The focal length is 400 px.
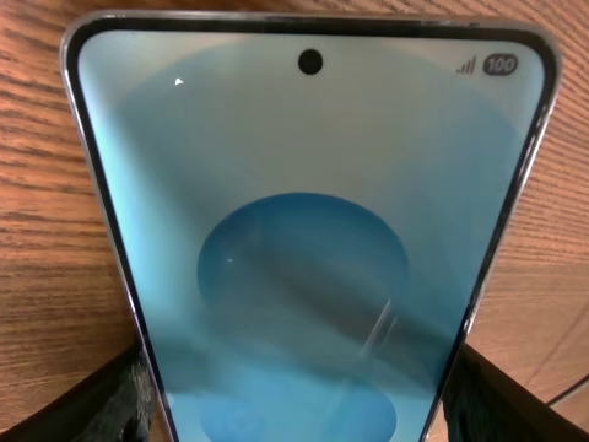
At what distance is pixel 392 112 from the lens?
56 mm

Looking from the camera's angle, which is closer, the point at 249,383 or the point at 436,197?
the point at 436,197

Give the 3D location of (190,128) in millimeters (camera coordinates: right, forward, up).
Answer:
(-15, 57, 13)

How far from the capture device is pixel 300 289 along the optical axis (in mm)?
72

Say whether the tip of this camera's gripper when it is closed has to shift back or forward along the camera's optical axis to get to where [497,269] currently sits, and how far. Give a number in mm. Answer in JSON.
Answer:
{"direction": "forward", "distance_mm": 69}

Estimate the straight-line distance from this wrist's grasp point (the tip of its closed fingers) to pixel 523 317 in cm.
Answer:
16.4

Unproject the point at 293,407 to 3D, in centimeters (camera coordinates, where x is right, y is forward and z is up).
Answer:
(0.0, 8.8, -4.1)

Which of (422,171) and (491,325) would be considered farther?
(491,325)

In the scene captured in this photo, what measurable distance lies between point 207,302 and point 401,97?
4.8cm

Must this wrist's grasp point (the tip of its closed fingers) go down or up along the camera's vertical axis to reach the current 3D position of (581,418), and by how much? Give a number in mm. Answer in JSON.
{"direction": "down", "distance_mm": 206}

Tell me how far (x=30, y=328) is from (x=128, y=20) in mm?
65

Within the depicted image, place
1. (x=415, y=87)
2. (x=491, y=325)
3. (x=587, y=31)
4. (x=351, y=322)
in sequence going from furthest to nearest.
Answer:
(x=491, y=325) > (x=587, y=31) > (x=351, y=322) > (x=415, y=87)

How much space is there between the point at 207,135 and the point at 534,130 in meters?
0.048

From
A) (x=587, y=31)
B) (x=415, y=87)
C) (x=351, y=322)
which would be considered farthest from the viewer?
(x=587, y=31)

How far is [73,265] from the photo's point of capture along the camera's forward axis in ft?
0.258

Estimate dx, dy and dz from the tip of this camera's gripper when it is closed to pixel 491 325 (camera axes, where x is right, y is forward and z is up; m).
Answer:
(0.095, 0.096, -0.017)

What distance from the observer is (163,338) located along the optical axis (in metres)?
0.077

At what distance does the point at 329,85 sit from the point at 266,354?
0.053 metres

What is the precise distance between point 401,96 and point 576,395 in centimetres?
46.8

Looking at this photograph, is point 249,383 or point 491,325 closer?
point 249,383

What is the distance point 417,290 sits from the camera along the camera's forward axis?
0.072 m

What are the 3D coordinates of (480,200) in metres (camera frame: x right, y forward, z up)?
(0.030, 0.063, 0.003)

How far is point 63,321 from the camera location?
0.084 metres

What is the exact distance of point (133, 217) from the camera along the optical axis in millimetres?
64

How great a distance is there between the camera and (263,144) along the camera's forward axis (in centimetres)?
5.8

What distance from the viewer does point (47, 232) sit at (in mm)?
73
